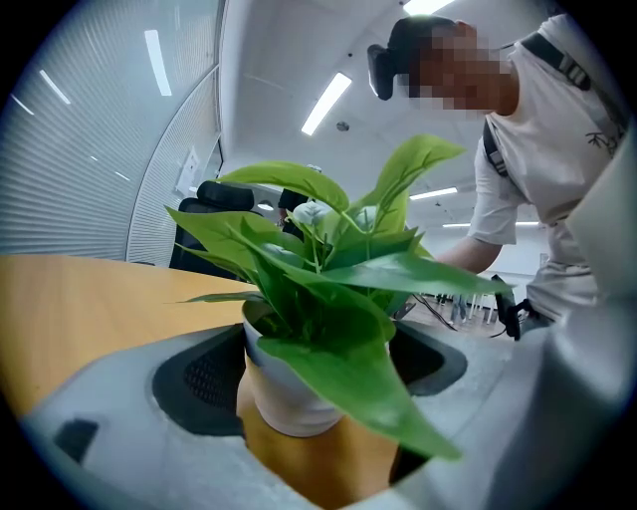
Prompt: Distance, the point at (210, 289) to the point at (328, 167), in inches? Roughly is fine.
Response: Close to 154 in.

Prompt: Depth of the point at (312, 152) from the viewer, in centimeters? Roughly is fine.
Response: The depth is 317 cm.

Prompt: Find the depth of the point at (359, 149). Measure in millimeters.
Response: Estimated at 2899 mm.

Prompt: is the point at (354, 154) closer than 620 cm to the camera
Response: Yep.

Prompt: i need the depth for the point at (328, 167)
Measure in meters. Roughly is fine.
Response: 3.51 m or so.

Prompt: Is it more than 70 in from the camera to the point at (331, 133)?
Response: Yep.

